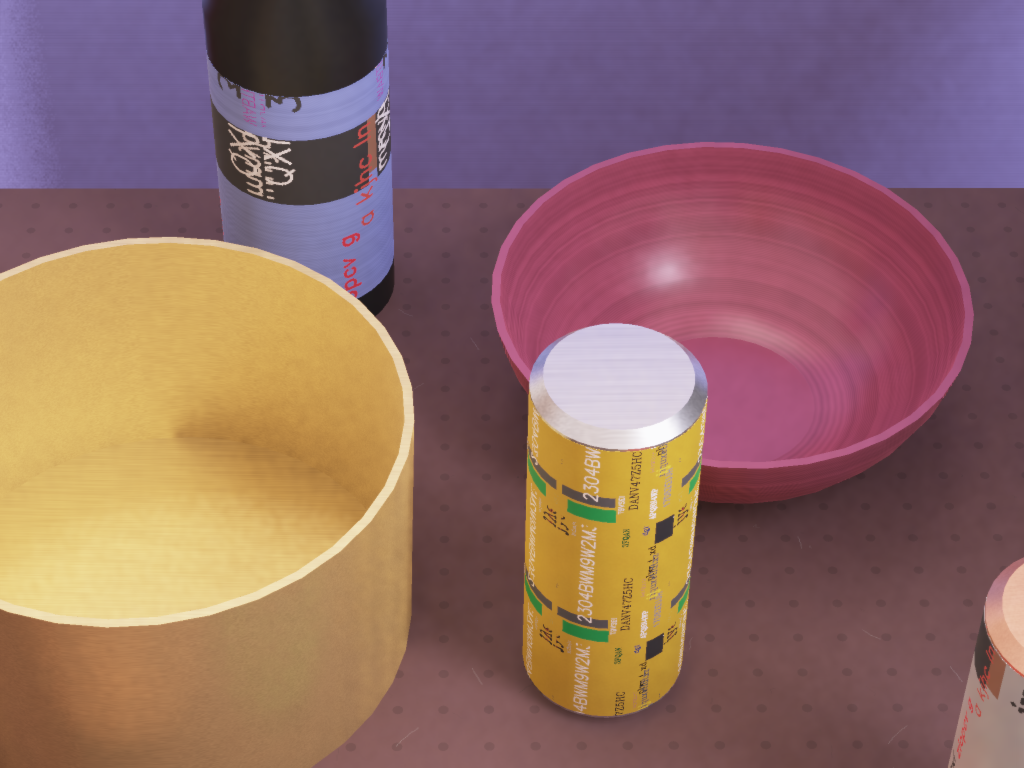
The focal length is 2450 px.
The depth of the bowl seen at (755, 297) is 93.1 centimetres.
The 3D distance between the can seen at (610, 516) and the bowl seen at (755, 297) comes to 22.5 centimetres.
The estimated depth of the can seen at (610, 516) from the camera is 72.8 centimetres.
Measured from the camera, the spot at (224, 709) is 74.1 centimetres away.
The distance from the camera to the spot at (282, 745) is 76.8 centimetres.
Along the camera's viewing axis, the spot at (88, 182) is 125.9 centimetres out.
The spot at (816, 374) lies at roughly 91.0 centimetres from the camera.
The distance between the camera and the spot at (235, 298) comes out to 83.5 centimetres.
